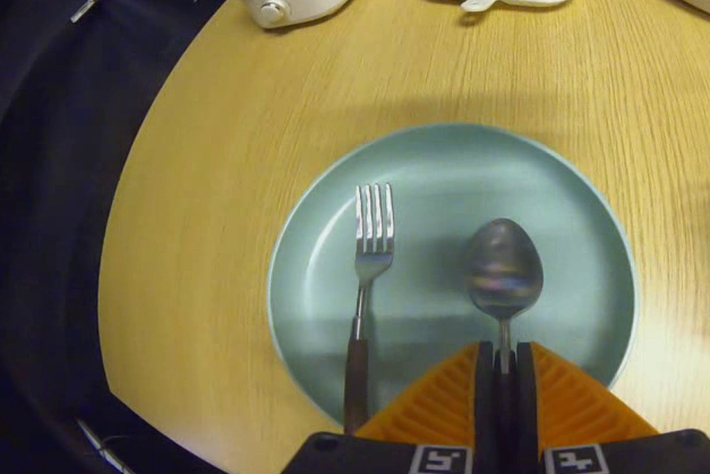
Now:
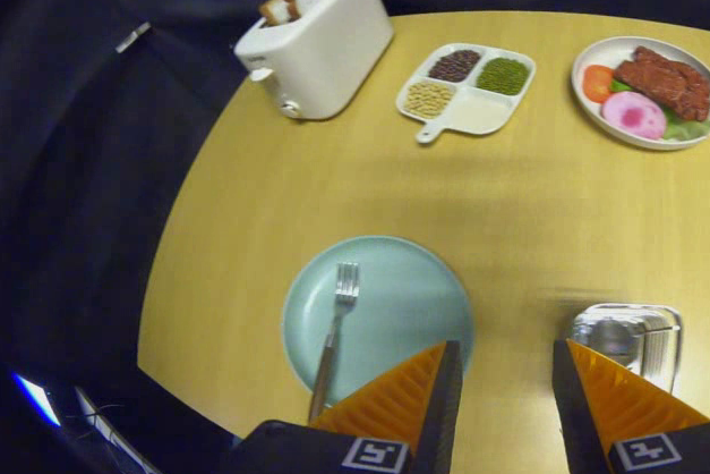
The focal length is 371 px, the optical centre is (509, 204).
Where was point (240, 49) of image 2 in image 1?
out of view
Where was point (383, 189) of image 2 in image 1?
[416, 78]
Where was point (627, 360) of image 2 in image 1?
out of view
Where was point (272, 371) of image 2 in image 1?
[266, 381]
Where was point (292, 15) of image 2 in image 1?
out of view
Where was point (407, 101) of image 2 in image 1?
out of view
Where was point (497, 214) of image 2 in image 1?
[599, 92]
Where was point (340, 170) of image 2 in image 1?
[346, 68]
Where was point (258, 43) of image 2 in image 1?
out of view
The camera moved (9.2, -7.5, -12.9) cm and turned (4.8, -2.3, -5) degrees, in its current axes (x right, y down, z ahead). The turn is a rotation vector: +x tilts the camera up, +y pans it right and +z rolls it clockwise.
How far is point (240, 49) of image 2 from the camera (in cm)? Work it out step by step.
Match in image 1: out of view, so can't triangulate
Depth ~ 33.3 cm
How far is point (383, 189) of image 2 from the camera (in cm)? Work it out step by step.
Match in image 1: (416, 78)
Lens distortion: too large to triangulate
Depth ~ 40.5 cm
